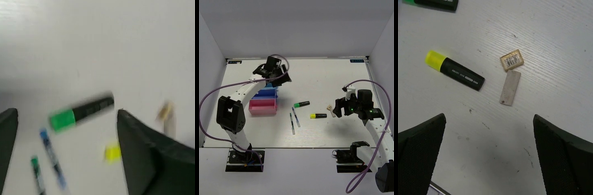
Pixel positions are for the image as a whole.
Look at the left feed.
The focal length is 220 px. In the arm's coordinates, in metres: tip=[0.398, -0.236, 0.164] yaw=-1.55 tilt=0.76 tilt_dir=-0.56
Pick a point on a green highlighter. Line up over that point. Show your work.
Green highlighter: at (81, 111)
Going straight down, the gripper lands at: (16, 74)
Offset right in the picture: about 0.086 m
Offset up in the picture: about -0.059 m
Picture right, in the arm's axes = (cos(yaw), sin(yaw)) = (cos(-1.55), sin(-1.55)) = (0.021, -1.000)
Picture up, in the arm's axes = (-sin(yaw), cos(yaw)) = (1.000, 0.021)
Move = offset right * picture right + offset up * picture up = 0.086 * (0.021, -1.000) + (-0.059) * (1.000, 0.021) = (-0.057, -0.087) m
Target = tip + move = (0.398, -0.236) + (-0.057, -0.087) = (0.341, -0.323) m
Length of the move = sqrt((-0.057)^2 + (-0.087)^2) = 0.104 m
Lined up already (within 0.02 m)? 0.104 >= 0.02, so no
